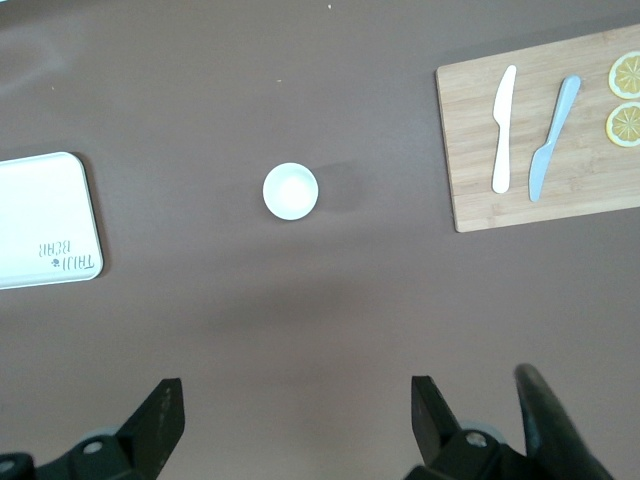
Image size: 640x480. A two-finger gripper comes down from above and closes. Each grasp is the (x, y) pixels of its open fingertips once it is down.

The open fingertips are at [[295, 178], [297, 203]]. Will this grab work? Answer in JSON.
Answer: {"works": false, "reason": "too_narrow"}

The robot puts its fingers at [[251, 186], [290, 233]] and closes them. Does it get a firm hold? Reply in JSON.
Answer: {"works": false, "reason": "slips"}

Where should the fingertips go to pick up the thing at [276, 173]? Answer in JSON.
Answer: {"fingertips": [[292, 159], [298, 221]]}

